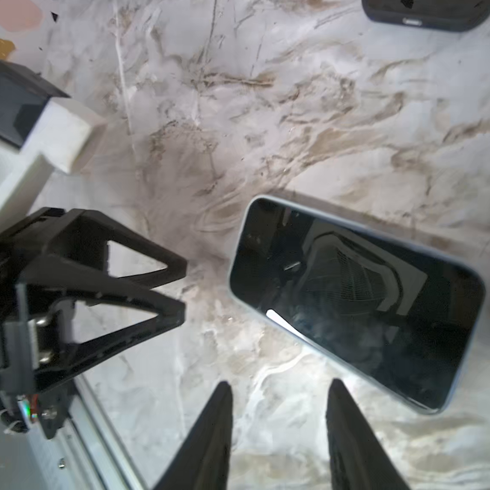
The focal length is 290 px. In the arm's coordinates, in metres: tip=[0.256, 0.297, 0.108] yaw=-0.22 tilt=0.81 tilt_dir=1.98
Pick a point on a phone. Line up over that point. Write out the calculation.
Phone: at (355, 301)
Spot straight below the gripper: (353, 346)
Offset right in the image ~ 0.004 m
Offset up in the image ~ 0.024 m
Image right, in the arm's axes = (cos(yaw), sin(yaw)) = (cos(-0.22), sin(-0.22)) = (0.976, -0.218)
Image up, in the arm's axes = (-sin(yaw), cos(yaw)) = (0.218, 0.976)
Move = offset right * image right + offset up * image up = 0.004 * (0.976, -0.218) + 0.024 * (0.218, 0.976) = (0.009, 0.023) m
Goal = tip + move = (0.256, 0.297) + (0.009, 0.023) = (0.265, 0.320) m
Distance to move = sqrt(0.009**2 + 0.023**2) = 0.025 m
Lined up before the move (within 0.02 m)? 0.025 >= 0.02, so no
